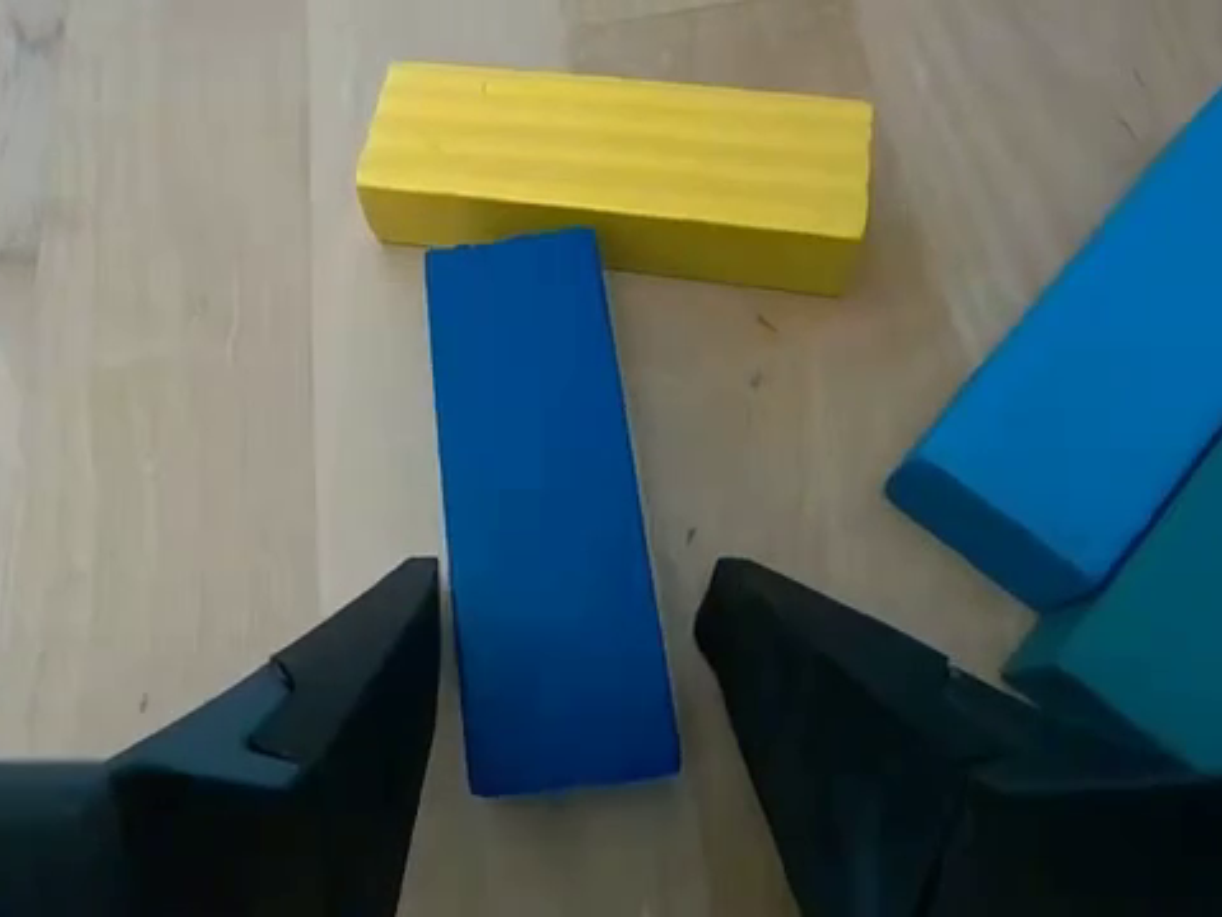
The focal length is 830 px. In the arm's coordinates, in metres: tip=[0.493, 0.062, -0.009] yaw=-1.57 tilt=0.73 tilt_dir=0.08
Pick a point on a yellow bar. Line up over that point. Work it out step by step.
Yellow bar: pixel (614, 174)
Where the gripper would land: (581, 610)
Error right in the picture ≈ 0.006 m
Error up in the picture ≈ 0.051 m
Picture right, in the arm's axes = (cos(yaw), sin(yaw)) = (cos(-1.57), sin(-1.57)) = (0.001, -1.000)
Picture up, in the arm's axes = (-sin(yaw), cos(yaw)) = (1.000, 0.001)
Move = error right · picture right + error up · picture up = 0.006 · (0.001, -1.000) + 0.051 · (1.000, 0.001) = (0.051, -0.006) m
Goal = tip + move = (0.493, 0.062) + (0.051, -0.006) = (0.544, 0.056) m
Length of the move = √(0.051² + (-0.006)²) = 0.051 m
Lined up already (within 0.02 m)? 0.051 ≥ 0.02, so no
